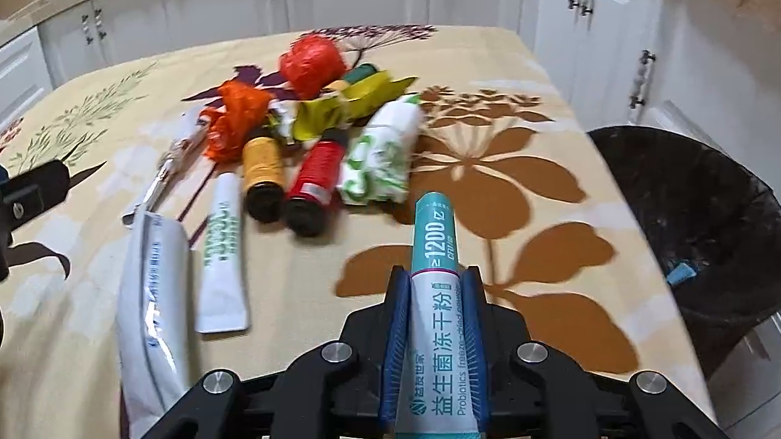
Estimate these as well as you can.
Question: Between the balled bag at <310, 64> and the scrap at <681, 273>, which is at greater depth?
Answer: The scrap.

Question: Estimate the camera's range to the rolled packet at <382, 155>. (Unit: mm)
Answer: Approximately 196 millimetres.

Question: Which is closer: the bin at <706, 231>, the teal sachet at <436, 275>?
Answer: The teal sachet.

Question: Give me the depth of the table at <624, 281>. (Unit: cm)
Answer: Approximately 16.0 centimetres.

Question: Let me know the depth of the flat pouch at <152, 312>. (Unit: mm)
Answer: Approximately 109 millimetres.

